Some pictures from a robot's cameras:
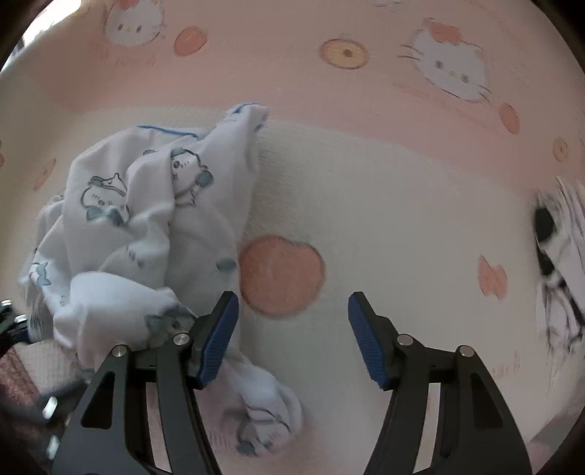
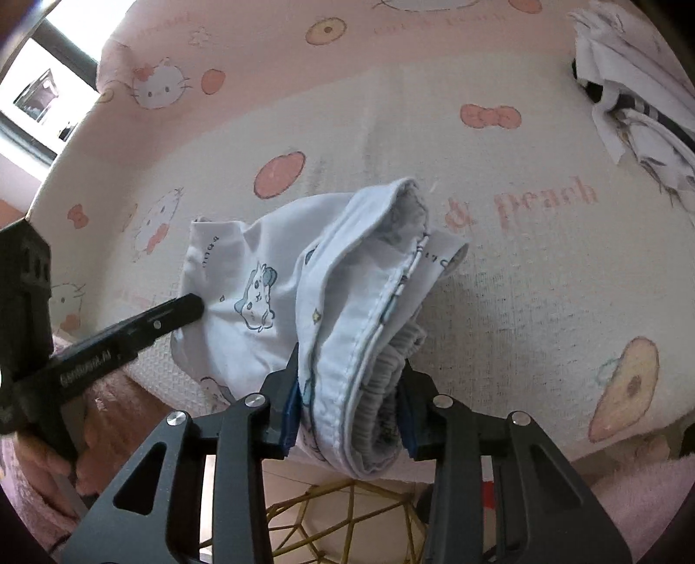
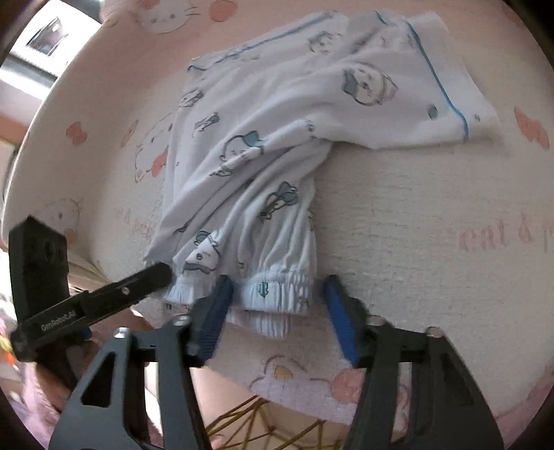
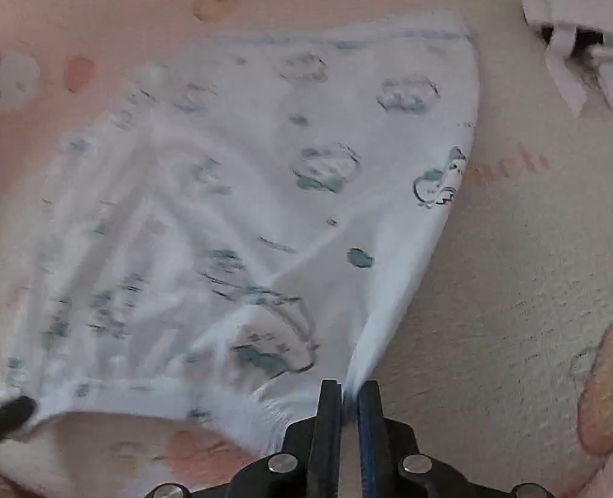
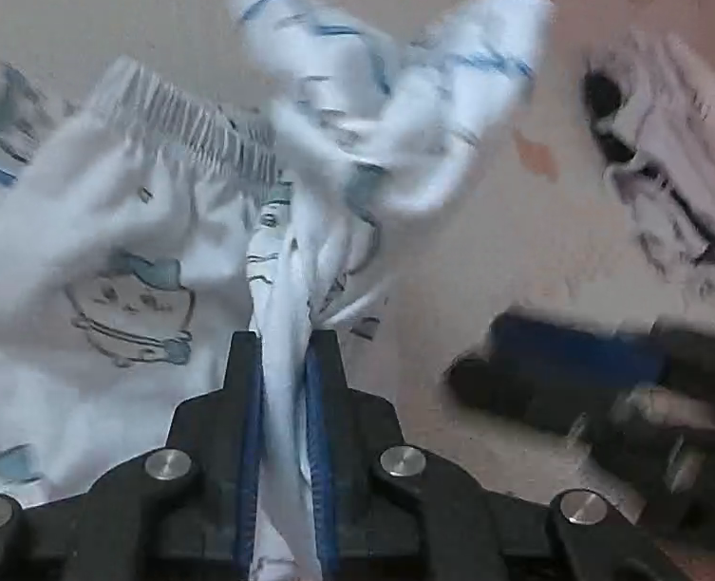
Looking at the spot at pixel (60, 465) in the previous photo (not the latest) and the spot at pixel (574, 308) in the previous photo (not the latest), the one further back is the spot at pixel (60, 465) in the previous photo (not the latest).
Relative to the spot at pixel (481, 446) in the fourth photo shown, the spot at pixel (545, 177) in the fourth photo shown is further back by 5.5 centimetres.
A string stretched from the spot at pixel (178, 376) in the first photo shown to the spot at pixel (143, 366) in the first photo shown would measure 1.8 centimetres.
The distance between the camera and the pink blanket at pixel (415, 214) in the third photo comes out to 10.1 centimetres.
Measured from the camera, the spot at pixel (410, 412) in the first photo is 4.1 centimetres away.
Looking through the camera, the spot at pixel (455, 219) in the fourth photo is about 19.9 centimetres away.
